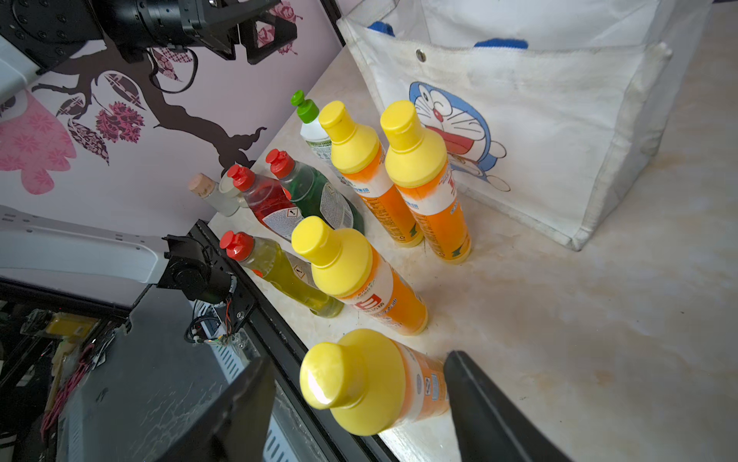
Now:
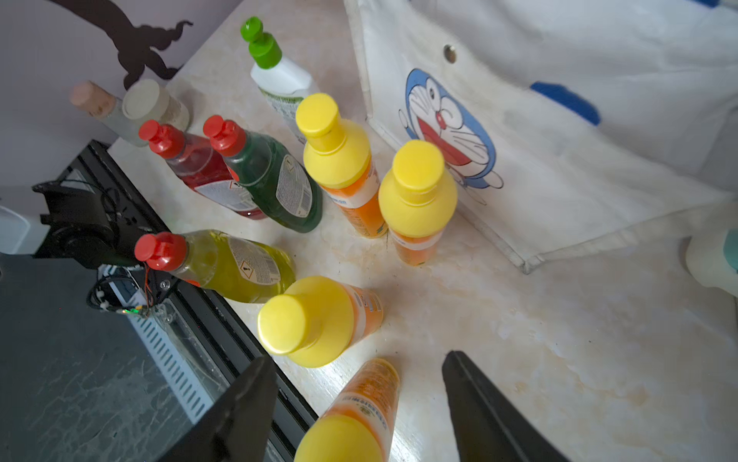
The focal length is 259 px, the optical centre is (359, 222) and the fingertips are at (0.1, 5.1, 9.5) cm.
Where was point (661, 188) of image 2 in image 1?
[601, 75]
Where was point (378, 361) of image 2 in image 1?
[428, 360]
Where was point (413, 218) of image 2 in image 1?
[410, 164]
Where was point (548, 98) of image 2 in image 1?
[486, 47]
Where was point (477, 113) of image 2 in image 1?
[455, 89]
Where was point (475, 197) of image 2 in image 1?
[497, 185]
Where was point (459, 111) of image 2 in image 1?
[445, 97]
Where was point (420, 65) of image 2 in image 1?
[410, 78]
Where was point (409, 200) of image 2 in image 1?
[398, 147]
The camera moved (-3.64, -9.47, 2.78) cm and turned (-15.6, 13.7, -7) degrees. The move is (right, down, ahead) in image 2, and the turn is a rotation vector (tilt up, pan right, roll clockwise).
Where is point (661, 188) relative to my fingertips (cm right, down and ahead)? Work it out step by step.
In image 1: (601, 75)
Lens distortion: small
Without the rotation = (601, 75) rotated by (15.6, -13.7, 7) degrees = (553, 35)
Shift in y = 35 - 188 = -153 px
Pixels from centre = 35 - 222 = -187 px
Depth = (focal length * move down - pixels from centre * move ahead) / shift = (259 * (-9.47) - (-187) * 2.78) / (-153) = (-2452.73 - (-519.86)) / (-153) = -1932.87 / (-153) = 12.6 cm
Right of the camera ~ 14.7 cm
Down from the camera ~ -1.5 cm
From the fingertips = (right, down, depth) - fingertips = (14.7, -1.5, 12.6) - (0.1, 5.1, 9.5) = (14.6, -6.6, 3.1) cm
If I closed now, would that point be between the fingertips? no
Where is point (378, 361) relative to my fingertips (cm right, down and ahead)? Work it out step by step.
In image 1: (428, 360)
Lens distortion: small
Without the rotation = (428, 360) rotated by (15.6, -13.7, 7) degrees = (350, 280)
Shift in y = 280 - 361 = -81 px
Pixels from centre = 280 - 222 = 58 px
Depth = (focal length * move down - pixels from centre * move ahead) / shift = (259 * (-9.47) - 58 * 2.78) / (-81) = (-2452.73 - 161.24) / (-81) = -2613.97 / (-81) = 32.3 cm
Right of the camera ~ 2.4 cm
Down from the camera ~ 16.3 cm
From the fingertips = (right, down, depth) - fingertips = (2.4, 16.3, 32.3) - (0.1, 5.1, 9.5) = (2.3, 11.2, 22.8) cm
If I closed now, would that point be between the fingertips? no
